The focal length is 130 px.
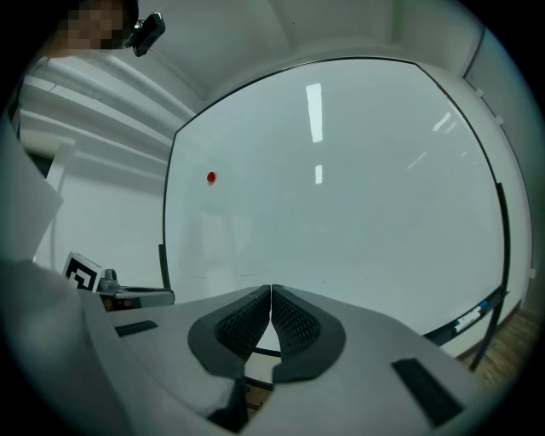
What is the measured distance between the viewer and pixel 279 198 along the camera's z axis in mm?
269

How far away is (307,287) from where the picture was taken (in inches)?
9.03

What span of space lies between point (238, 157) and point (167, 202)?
14.70 inches

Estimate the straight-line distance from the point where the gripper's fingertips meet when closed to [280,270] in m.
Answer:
0.16

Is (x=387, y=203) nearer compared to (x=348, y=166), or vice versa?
(x=387, y=203)

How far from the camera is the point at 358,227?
20.9cm

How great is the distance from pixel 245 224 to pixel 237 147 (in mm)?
221

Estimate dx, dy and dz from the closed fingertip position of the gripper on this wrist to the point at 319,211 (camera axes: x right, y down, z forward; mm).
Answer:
(97, -70, 131)

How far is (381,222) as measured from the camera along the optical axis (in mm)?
194

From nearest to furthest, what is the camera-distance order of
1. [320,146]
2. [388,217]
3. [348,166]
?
1. [388,217]
2. [348,166]
3. [320,146]

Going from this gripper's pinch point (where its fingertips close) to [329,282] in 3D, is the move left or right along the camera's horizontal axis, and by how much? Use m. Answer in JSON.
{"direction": "right", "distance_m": 0.115}

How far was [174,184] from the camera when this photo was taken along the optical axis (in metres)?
0.43

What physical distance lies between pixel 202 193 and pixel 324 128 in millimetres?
376

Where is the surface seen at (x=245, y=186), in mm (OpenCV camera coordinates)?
(-65, -83, 303)

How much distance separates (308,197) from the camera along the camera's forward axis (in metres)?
0.25

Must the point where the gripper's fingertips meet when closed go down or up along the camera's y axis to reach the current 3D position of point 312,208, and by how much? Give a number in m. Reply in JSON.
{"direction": "up", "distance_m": 0.077}

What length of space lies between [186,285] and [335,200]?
0.49m

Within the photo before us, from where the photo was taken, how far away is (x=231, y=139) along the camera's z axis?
13.46 inches

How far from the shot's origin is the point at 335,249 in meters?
0.22

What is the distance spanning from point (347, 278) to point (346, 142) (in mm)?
275

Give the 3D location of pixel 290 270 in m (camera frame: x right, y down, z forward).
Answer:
(0.036, 0.100, 0.245)

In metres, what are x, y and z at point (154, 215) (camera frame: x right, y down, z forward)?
(-0.974, -0.037, 0.843)

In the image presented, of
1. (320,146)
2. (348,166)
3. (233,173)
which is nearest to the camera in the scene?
(348,166)

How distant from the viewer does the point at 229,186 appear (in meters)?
0.32

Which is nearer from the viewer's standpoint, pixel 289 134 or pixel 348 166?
pixel 348 166

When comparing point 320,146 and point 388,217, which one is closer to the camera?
point 388,217

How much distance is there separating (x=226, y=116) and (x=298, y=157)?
0.34m
